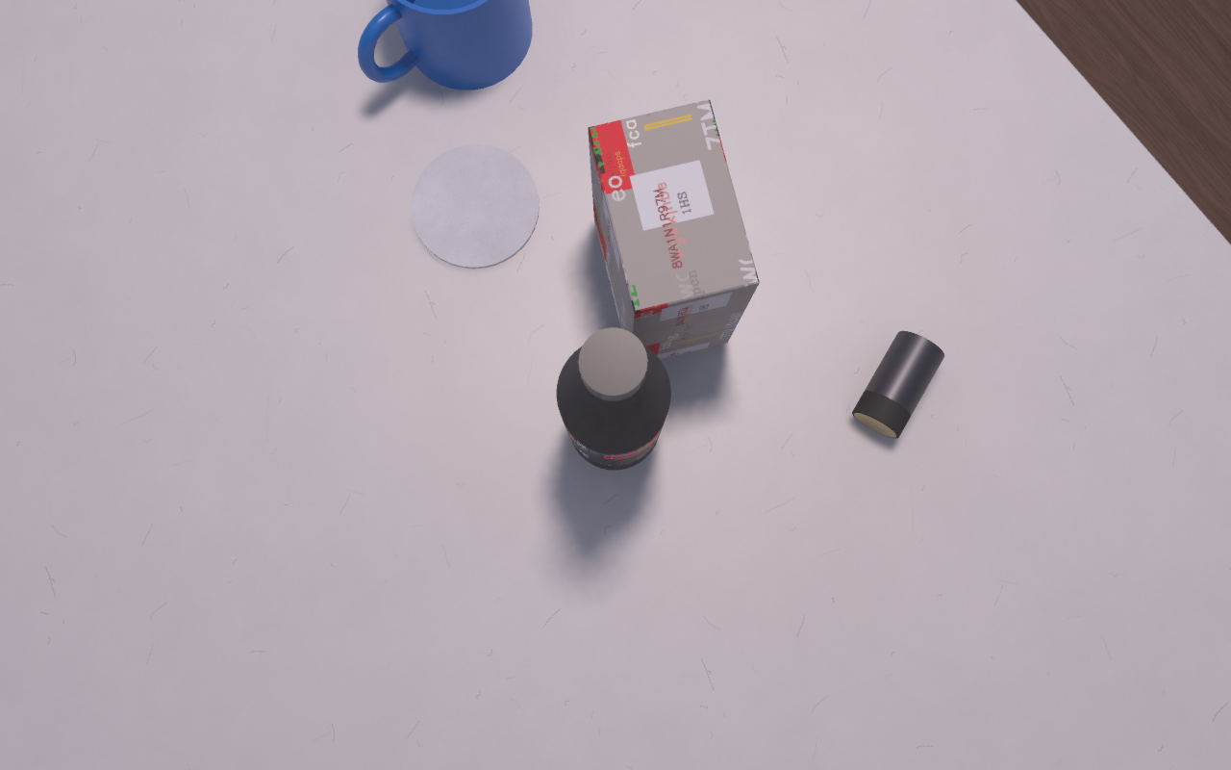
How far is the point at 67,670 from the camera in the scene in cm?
66.3

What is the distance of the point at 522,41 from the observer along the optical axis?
0.70 metres

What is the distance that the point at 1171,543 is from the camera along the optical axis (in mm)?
674

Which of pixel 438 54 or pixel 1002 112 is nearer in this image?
pixel 438 54

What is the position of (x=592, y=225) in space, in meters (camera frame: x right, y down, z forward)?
(-0.015, -0.107, 0.707)

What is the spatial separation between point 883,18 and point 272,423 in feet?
1.63

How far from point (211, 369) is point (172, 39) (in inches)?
9.21

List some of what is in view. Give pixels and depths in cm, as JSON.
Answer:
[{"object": "box", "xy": [670, 228], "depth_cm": 54.1}, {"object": "coaster", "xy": [475, 206], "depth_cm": 70.5}]

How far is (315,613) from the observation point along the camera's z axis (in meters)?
0.67

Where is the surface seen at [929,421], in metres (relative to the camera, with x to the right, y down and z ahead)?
(0.204, 0.023, 0.686)

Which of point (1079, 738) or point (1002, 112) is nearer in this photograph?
point (1079, 738)

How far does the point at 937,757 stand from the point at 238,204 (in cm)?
57.7

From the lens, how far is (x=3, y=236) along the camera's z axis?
2.319ft

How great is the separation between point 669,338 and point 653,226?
0.10m

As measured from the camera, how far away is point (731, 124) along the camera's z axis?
0.72m

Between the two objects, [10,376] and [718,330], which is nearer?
[718,330]

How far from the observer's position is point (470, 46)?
662 millimetres

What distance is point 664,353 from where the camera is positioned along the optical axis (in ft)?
2.22
